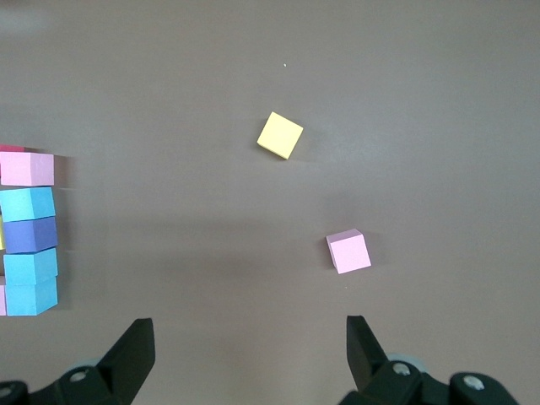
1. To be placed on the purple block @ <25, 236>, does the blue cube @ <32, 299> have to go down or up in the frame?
Up
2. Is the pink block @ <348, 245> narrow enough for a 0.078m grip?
Yep
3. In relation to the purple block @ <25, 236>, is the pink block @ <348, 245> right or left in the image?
Right
